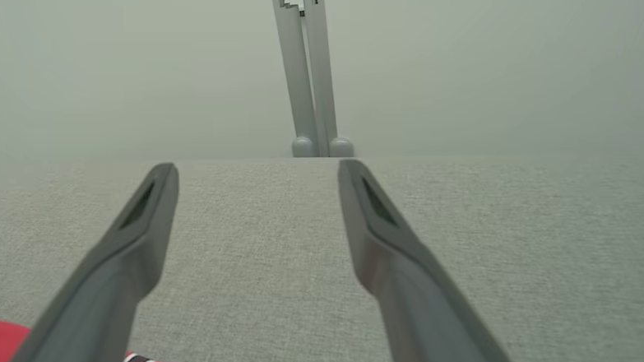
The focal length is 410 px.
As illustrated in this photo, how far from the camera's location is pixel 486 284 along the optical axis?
10.36 inches

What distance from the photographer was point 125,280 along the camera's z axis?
0.073 m

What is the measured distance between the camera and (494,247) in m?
0.289

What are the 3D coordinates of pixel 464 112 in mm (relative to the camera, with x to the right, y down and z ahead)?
(211, -105, 655)

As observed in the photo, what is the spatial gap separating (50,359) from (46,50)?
0.879 meters

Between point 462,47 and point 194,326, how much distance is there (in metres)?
0.526

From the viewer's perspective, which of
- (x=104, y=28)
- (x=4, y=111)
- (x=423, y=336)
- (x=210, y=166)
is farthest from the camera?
(x=4, y=111)

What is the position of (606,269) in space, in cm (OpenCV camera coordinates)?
(16.1, 5.0, 26.9)

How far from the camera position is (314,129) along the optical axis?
0.725m

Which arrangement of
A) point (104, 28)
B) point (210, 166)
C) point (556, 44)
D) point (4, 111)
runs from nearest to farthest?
point (210, 166)
point (556, 44)
point (104, 28)
point (4, 111)

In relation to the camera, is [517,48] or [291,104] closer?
[517,48]

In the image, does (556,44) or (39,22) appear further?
(39,22)

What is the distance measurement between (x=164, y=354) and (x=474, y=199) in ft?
0.807

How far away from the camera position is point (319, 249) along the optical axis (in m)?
0.295

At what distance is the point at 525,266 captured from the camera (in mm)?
274

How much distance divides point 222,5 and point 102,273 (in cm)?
63.8

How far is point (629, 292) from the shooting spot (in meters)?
0.255

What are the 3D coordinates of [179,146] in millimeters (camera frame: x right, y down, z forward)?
(-290, -70, 793)

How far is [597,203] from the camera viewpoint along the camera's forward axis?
0.323 m

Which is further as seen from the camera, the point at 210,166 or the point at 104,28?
the point at 104,28

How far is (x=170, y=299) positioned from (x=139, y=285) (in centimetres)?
20.5

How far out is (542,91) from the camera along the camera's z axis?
61.9 centimetres

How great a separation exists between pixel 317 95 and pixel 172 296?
480mm
